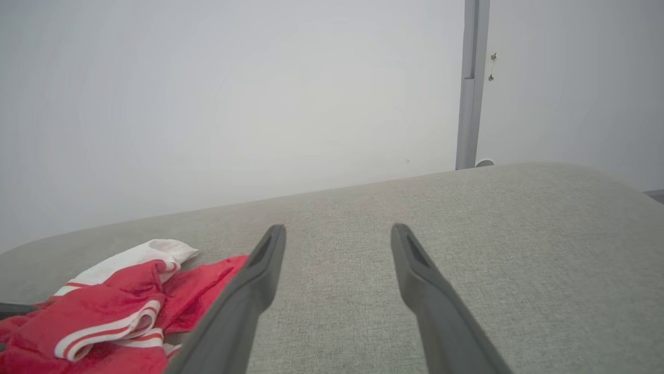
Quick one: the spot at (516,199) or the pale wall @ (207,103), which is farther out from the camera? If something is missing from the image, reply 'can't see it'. the pale wall @ (207,103)
